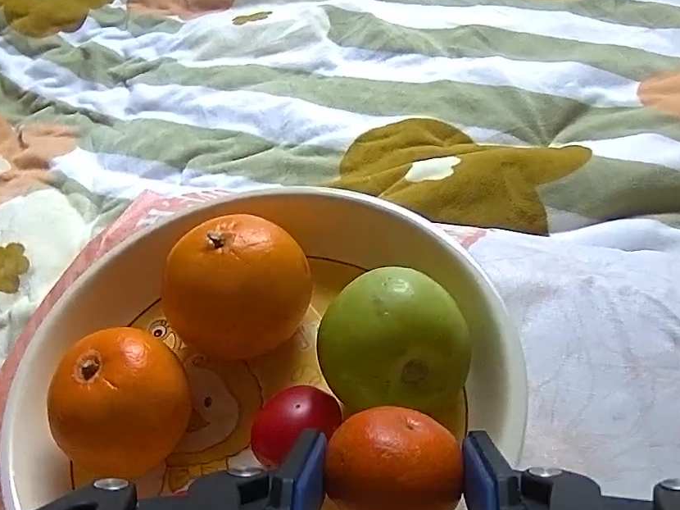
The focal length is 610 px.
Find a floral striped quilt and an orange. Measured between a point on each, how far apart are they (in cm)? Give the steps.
Floral striped quilt: at (611, 93), depth ≈ 66.4 cm
Orange: at (238, 282), depth ≈ 21.9 cm
Difference across the image ≈ 39.8 cm
Depth difference = 66.4 - 21.9 = 44.5 cm
Total distance = √(difference across the image² + depth difference²) = √(39.8² + 44.5²) = 59.7 cm
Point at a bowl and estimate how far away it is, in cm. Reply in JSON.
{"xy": [347, 234], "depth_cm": 26.6}
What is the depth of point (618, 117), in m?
0.627
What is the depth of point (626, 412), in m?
0.221
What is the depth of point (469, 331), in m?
0.224
